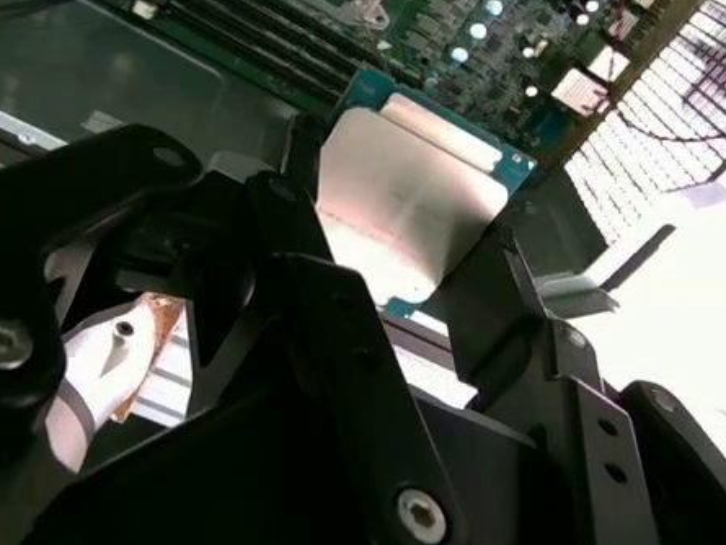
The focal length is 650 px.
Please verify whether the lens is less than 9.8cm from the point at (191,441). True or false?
True.
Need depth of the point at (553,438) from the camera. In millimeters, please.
97mm.
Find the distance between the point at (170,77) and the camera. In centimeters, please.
30.9cm.
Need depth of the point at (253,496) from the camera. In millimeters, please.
69mm.
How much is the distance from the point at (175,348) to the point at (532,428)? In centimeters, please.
43.5cm.
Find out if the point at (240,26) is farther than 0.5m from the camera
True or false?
False.
